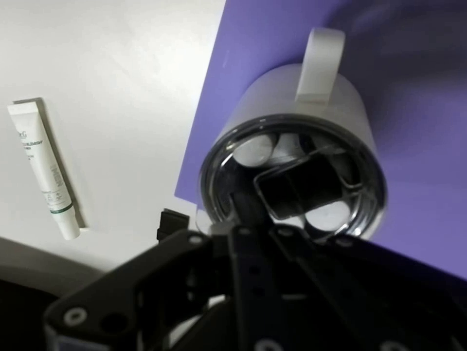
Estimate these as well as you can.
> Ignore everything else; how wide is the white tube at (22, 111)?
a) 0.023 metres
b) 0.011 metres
a
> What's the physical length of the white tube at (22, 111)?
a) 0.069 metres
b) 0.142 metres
b
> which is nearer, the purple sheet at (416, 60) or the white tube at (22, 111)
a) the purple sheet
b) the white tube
a
